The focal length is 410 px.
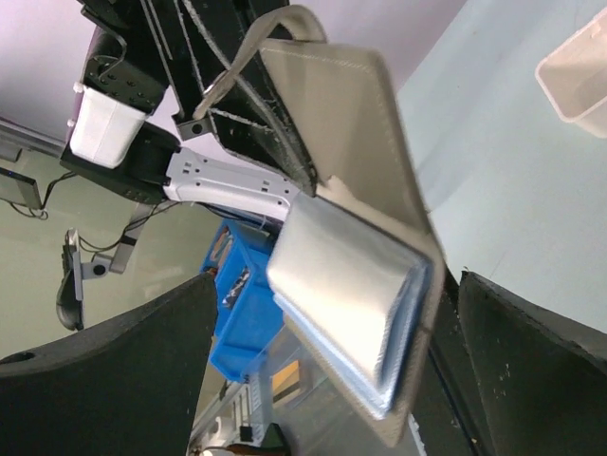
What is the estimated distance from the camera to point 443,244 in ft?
1.774

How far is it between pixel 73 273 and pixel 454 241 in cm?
62.4

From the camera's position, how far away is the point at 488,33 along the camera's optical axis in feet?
1.958

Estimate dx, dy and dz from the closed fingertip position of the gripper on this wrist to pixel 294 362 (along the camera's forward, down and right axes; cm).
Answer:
(57.3, 21.9, -2.7)

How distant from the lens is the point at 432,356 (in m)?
0.491

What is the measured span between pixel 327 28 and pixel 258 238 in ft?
1.516

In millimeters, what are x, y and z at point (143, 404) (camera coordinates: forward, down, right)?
(95, 40, -36)

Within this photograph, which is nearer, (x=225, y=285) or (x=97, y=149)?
(x=97, y=149)

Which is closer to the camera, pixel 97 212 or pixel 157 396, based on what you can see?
pixel 157 396

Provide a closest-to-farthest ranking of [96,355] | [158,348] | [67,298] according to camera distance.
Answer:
1. [96,355]
2. [158,348]
3. [67,298]

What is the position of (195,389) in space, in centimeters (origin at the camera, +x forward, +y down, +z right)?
(12.7, 4.9, -3.2)

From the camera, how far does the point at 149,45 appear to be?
0.306 m

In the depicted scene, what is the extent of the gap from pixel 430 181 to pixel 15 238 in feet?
3.803

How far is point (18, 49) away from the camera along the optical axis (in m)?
0.689

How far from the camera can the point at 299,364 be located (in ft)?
2.336

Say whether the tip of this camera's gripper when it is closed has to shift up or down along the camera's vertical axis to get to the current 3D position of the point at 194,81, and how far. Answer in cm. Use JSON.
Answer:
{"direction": "up", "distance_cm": 9.8}

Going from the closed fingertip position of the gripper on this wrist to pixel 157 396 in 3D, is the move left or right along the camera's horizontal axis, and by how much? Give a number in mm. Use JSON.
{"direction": "left", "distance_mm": 48}

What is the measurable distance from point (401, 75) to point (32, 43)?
2.104 ft

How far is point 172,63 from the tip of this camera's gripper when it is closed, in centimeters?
14.9

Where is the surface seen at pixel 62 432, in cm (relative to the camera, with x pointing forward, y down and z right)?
(6.9, 3.3, -3.9)

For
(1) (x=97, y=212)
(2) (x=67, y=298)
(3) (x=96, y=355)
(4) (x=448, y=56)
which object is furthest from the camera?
(1) (x=97, y=212)

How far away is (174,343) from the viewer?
111 millimetres

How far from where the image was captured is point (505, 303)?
103 mm

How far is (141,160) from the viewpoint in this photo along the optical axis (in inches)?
21.05

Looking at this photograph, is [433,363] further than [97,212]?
No

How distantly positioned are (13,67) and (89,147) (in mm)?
384

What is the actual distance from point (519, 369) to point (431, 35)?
0.807m
